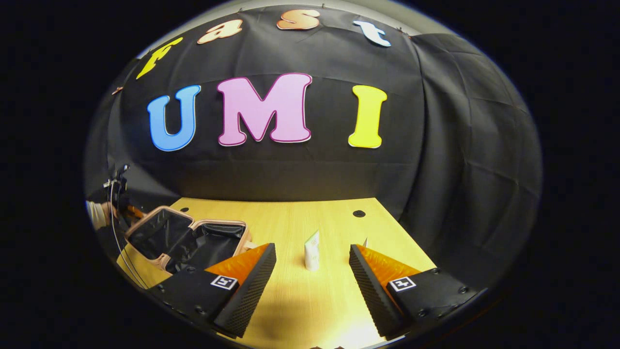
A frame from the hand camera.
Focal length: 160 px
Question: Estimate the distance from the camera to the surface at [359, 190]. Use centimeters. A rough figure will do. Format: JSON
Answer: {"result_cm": 72}

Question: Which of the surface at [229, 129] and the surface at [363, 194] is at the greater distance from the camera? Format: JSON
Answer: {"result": "surface at [363, 194]"}

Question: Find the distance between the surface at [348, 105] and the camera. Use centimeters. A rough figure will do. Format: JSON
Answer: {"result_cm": 51}

